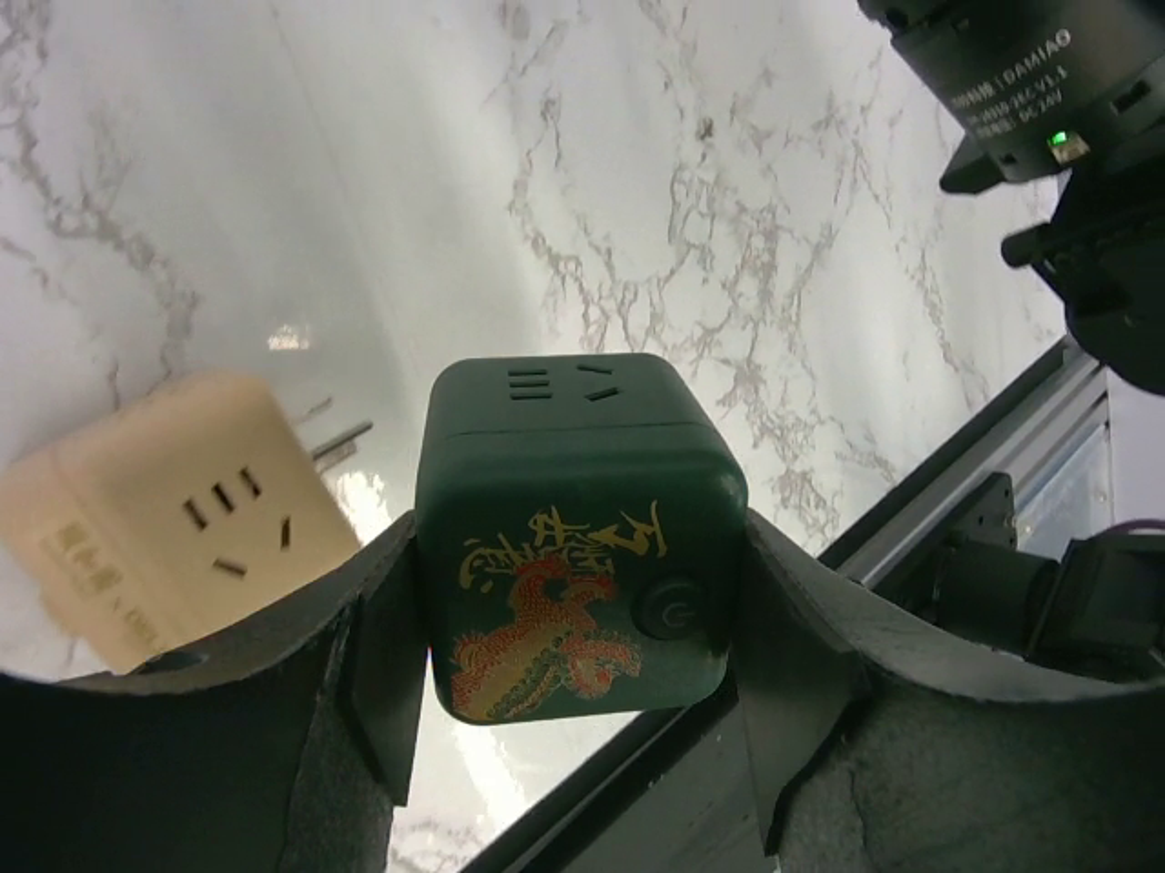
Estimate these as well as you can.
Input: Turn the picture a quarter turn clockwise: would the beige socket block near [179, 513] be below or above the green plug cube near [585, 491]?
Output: Above.
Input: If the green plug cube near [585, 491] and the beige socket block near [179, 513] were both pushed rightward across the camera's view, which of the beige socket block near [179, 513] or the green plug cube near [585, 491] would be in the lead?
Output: The green plug cube.
